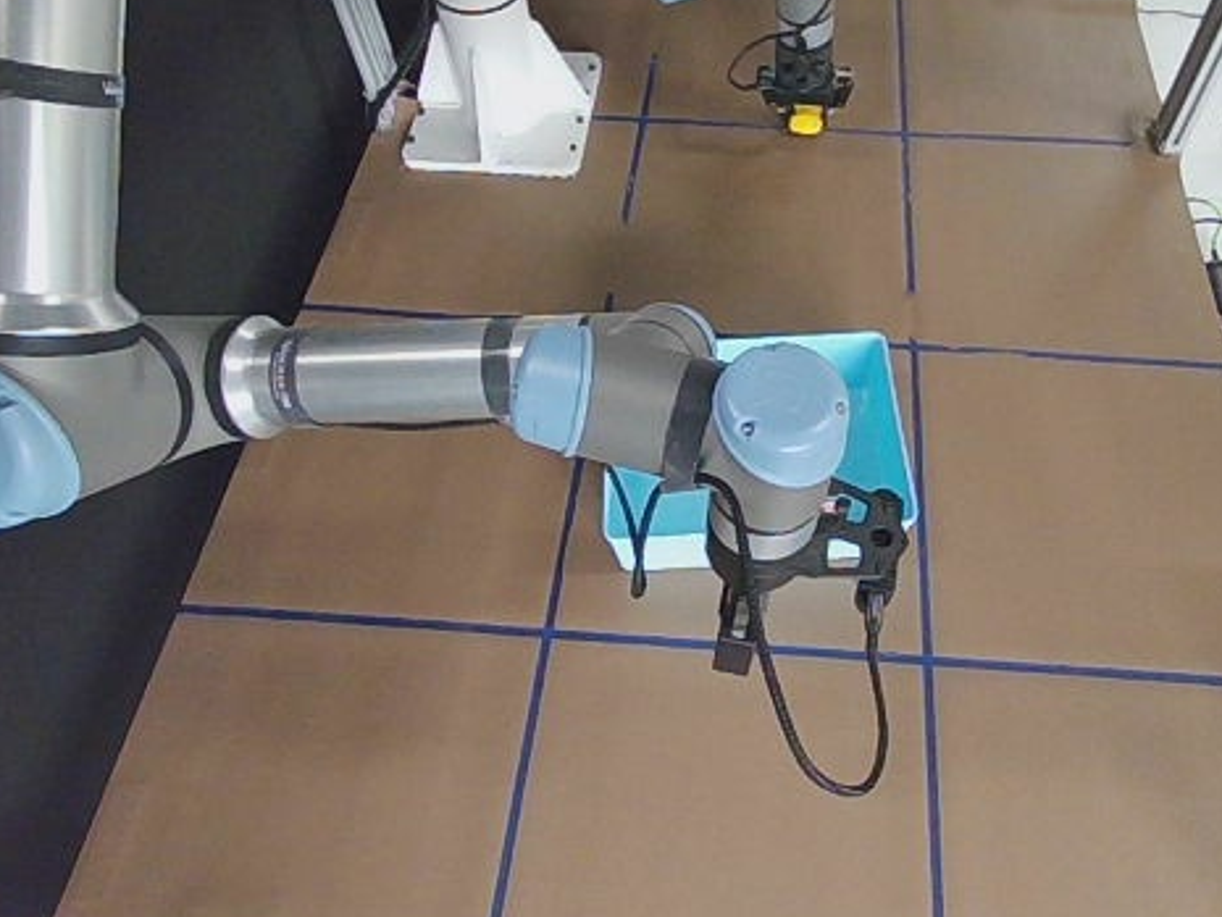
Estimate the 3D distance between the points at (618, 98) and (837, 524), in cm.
103.6
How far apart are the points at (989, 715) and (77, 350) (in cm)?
84.4
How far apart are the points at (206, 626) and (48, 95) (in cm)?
65.7
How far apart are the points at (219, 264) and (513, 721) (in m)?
0.704
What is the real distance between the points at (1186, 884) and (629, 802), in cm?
51.9
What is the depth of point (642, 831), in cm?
91.4
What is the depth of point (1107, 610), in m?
1.039
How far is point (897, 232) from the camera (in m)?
1.353
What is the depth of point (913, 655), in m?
1.008
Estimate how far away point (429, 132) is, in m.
1.445
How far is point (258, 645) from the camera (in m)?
1.015
